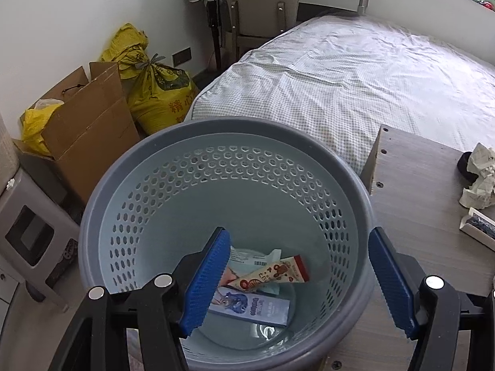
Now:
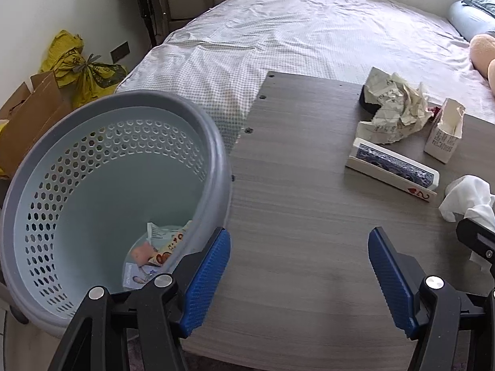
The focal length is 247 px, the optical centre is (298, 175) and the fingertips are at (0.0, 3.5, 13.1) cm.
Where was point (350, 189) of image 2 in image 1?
[462, 248]
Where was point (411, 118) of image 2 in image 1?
out of view
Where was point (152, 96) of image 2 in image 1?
[275, 127]
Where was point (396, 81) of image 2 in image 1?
[494, 157]
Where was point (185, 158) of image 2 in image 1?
[299, 194]
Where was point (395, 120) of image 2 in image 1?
[491, 191]
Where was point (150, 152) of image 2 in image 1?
[256, 181]
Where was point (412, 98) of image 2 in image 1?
out of view
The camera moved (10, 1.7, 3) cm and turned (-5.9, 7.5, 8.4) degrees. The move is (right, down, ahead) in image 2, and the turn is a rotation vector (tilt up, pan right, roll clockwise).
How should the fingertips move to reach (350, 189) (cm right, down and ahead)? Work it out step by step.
Same point in image 1: (462, 248)
Lens distortion: too large to triangulate
Estimated depth ≈ 20.2 cm
Right of the camera = (x − centre x) × depth / focal length = (350 − 298) × 20.2 / 247 = 4.3 cm
Down from the camera = (y − centre y) × depth / focal length = (189 − 175) × 20.2 / 247 = 1.1 cm
From the fingertips = (right, down, depth) − fingertips = (4.3, 1.1, 20.2) − (0.0, 3.5, 13.1) = (4.3, -2.4, 7.1) cm
Between the fingers? no
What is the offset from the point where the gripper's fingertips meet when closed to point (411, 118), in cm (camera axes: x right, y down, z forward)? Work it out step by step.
Same point in image 1: out of view, so can't triangulate
Estimated depth ≈ 22.2 cm
Right of the camera ≈ 11.2 cm
Down from the camera ≈ -5.7 cm
From the fingertips = (right, down, depth) − fingertips = (11.2, -5.7, 22.2) − (0.0, 3.5, 13.1) = (11.2, -9.2, 9.1) cm
Between the fingers? no
